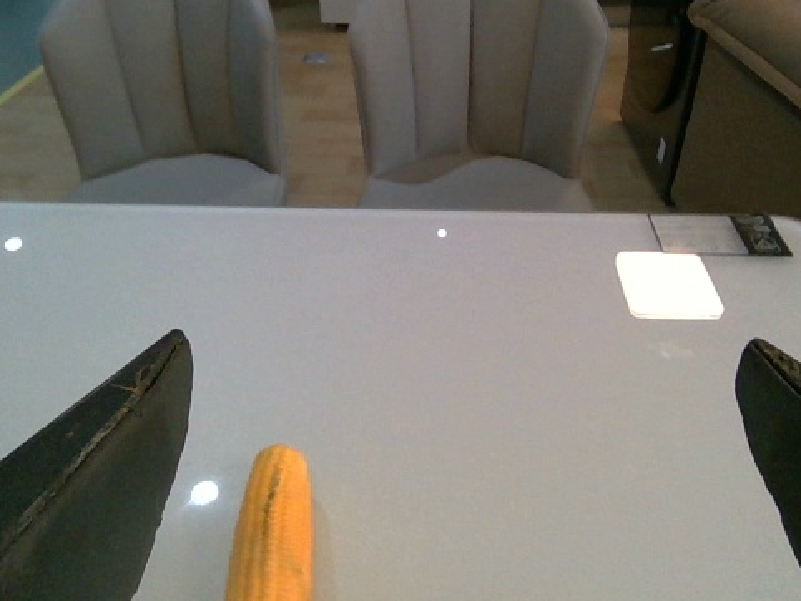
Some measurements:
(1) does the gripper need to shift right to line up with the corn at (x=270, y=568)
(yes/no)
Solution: No
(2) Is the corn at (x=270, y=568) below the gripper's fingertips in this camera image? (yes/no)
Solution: Yes
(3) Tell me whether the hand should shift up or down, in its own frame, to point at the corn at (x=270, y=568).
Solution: Down
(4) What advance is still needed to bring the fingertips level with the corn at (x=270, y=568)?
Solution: 13.6 cm
